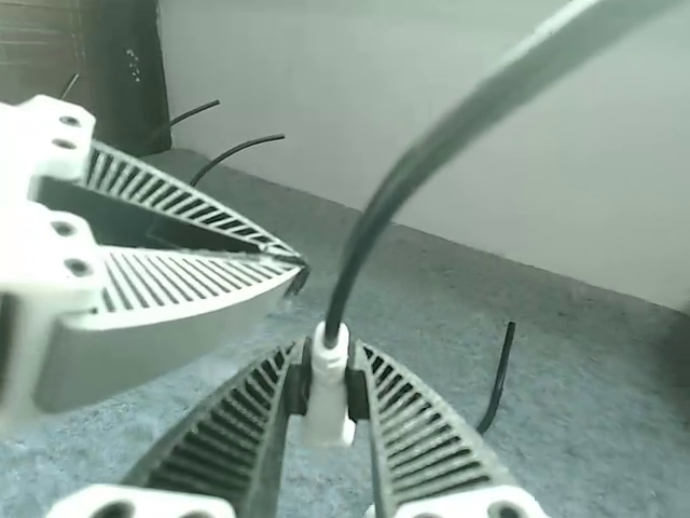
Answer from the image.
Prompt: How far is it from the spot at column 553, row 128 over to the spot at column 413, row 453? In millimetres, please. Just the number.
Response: 401

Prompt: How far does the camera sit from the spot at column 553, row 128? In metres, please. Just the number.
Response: 0.422

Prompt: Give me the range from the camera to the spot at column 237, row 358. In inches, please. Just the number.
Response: 13.3

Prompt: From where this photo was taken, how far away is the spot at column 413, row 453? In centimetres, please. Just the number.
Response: 8.5

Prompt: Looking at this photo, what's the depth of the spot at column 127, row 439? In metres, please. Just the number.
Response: 0.273

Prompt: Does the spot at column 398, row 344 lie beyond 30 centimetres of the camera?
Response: yes

